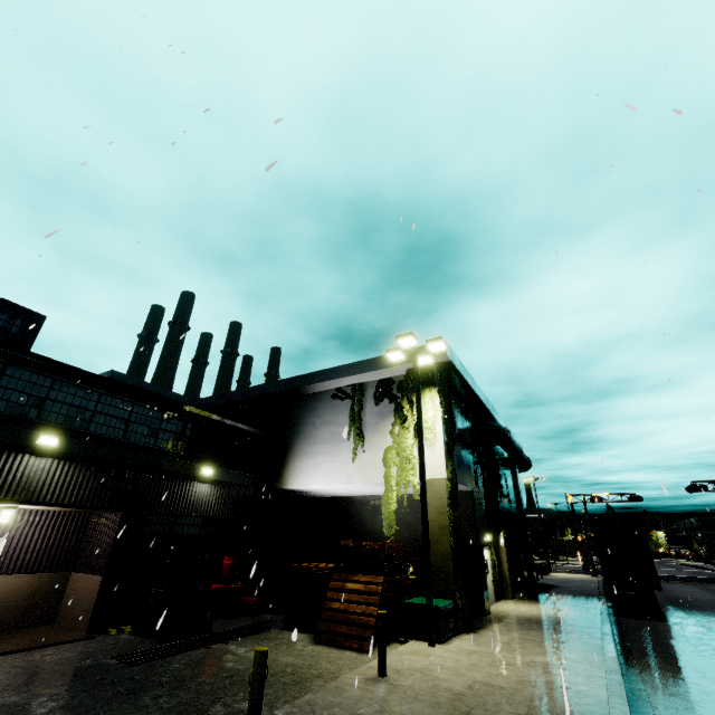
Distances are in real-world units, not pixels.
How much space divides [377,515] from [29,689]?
1450cm

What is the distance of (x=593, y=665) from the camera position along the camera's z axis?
916 cm

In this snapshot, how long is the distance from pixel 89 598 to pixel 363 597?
346 inches

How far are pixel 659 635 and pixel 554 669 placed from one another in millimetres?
9000

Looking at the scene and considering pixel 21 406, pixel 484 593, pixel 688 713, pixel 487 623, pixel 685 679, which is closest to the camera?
pixel 688 713

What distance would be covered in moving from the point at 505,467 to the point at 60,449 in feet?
93.5

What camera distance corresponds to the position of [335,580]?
12188 millimetres

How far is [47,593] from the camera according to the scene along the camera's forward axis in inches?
467

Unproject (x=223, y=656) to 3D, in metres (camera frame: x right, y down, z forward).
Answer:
(-3.54, 7.93, 9.48)

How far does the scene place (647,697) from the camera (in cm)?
779

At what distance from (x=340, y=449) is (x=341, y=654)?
842 centimetres

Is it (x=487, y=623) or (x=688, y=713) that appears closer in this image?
(x=688, y=713)

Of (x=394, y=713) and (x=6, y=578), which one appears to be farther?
(x=6, y=578)

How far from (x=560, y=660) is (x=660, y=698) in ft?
6.82

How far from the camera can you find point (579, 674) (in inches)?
334

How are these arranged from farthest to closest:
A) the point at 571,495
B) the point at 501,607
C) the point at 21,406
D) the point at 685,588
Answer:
the point at 571,495, the point at 685,588, the point at 501,607, the point at 21,406

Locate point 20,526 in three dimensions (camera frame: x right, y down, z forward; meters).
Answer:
(-10.97, 5.51, 11.64)

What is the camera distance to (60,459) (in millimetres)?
11297

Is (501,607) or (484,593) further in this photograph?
(501,607)

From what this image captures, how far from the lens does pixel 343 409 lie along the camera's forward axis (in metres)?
18.4

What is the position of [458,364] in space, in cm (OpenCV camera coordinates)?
(480, 34, 1698)

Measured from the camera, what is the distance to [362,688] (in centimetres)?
730

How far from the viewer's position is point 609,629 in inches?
513
